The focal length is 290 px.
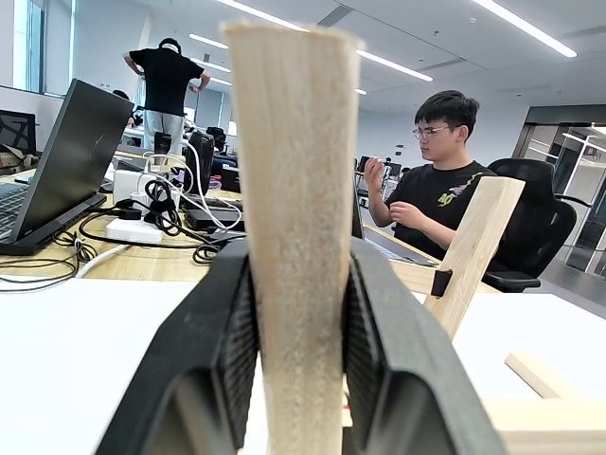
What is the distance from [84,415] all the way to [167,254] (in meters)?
0.28

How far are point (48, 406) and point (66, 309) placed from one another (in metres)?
0.11

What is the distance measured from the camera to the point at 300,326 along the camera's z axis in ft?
0.23

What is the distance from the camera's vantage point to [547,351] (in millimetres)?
415

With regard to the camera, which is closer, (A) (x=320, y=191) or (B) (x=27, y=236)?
(A) (x=320, y=191)

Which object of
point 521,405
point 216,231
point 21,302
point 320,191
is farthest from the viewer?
point 216,231

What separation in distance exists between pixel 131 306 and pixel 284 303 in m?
0.29

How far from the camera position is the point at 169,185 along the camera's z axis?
0.56 m

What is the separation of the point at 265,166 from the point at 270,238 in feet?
0.05

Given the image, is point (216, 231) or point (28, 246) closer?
point (28, 246)

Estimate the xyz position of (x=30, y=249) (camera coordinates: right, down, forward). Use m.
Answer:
(-0.345, 0.020, 0.365)

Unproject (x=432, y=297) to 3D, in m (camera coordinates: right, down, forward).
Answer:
(0.123, 0.058, 0.269)

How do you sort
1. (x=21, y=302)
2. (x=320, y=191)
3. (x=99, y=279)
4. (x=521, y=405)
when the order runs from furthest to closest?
(x=99, y=279) > (x=21, y=302) > (x=521, y=405) > (x=320, y=191)

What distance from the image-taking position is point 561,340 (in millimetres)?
455

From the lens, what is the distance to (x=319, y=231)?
64 mm

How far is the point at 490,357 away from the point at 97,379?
423mm

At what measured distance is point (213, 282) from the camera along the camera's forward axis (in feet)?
0.22

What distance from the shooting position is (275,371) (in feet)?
0.25

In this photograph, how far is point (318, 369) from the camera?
7.6 centimetres

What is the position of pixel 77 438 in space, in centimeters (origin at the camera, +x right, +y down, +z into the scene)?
(-13.6, 12.4, 17.3)

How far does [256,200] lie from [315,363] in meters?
0.04

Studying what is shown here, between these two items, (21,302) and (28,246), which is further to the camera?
(28,246)

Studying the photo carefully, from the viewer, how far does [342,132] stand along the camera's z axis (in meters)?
0.06
